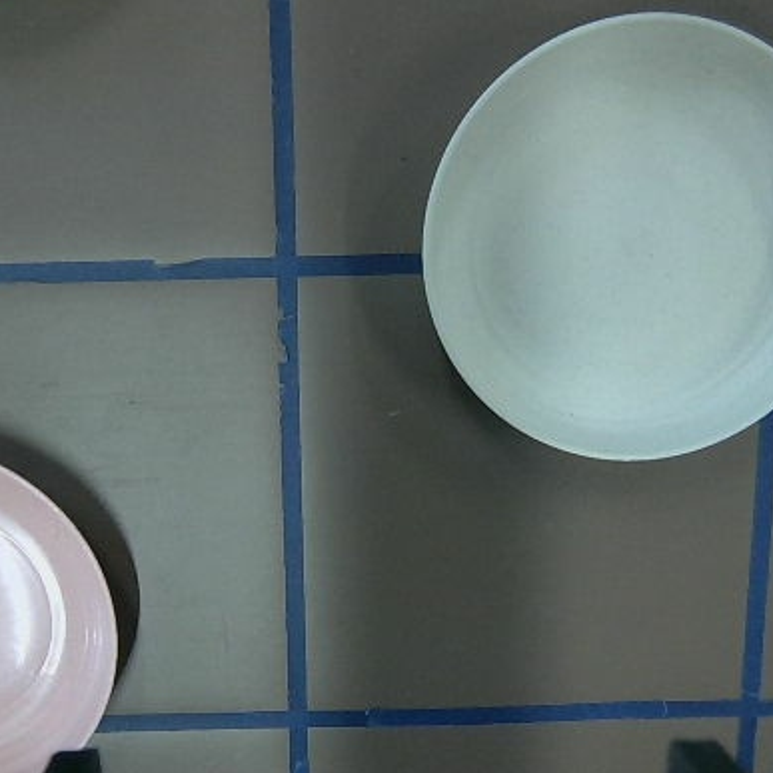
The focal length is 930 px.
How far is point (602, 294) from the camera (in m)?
0.450
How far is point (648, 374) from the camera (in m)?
0.457
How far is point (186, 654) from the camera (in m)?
0.495
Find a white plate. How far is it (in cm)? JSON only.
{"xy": [642, 248], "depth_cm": 44.6}
